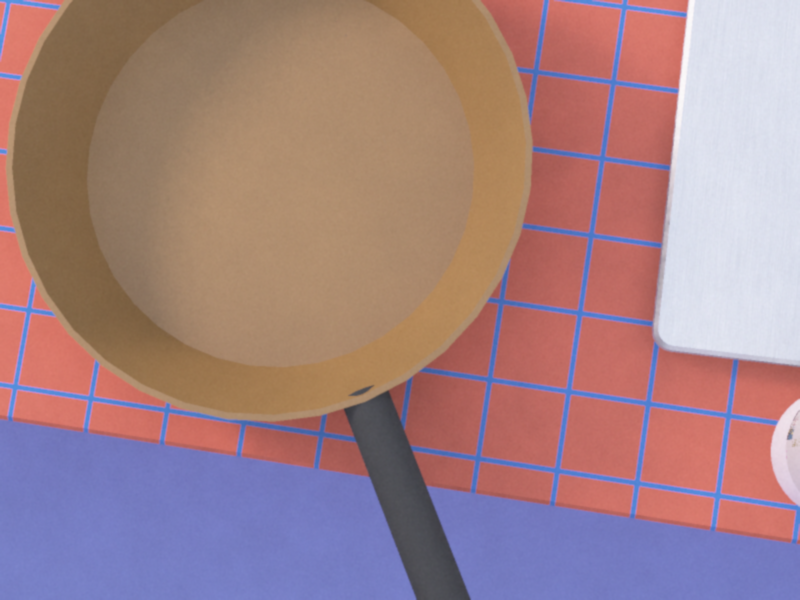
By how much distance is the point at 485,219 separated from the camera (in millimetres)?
749

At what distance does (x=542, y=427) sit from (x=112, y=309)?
20.8cm

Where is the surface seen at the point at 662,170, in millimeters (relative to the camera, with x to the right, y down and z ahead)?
(124, -61, 766)

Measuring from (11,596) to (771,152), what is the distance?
86.7cm

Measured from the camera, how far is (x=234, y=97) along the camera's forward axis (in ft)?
2.557

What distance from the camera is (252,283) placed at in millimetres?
769

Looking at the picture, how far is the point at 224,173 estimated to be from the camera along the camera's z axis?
0.776 m

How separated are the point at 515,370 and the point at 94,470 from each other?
711 mm

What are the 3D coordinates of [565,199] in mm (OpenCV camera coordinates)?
(78, -48, 768)

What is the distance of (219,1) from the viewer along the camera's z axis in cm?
78.5

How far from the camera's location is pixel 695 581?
1.345 m

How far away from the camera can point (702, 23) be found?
75.9cm

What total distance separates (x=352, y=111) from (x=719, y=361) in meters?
0.209

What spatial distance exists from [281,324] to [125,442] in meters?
0.657

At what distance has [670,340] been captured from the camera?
2.440 feet

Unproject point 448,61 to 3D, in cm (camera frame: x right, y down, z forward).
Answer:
(2.3, -11.3, 76.9)

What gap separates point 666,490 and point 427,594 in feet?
0.429

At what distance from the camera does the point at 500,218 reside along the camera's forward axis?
0.736 meters
